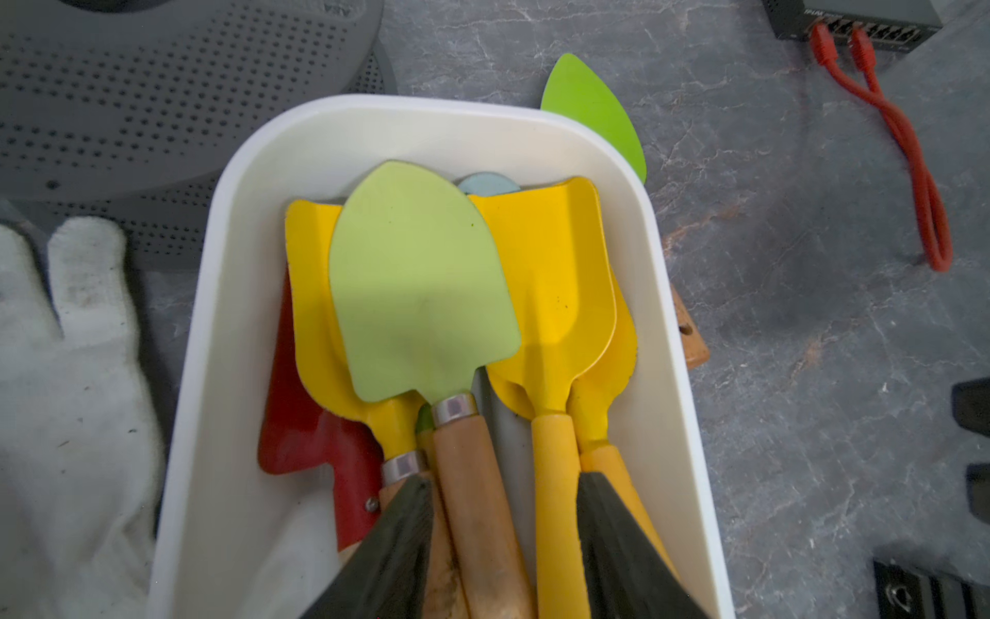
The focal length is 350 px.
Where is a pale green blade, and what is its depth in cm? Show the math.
Position in the image: (417, 278)
Edges: (387, 162), (446, 397)
Size in pixels = √((446 − 387)² + (397 − 162)²) = 242 px
Physical size ≈ 9.6 cm
Depth = focal length × physical size / size in pixels = 350 × 9.6 / 242 = 13.9 cm
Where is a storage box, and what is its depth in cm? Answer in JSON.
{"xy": [314, 151], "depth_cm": 13.0}
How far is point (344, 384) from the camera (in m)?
0.14
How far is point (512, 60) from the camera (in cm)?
24.1
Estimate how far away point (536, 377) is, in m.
0.15
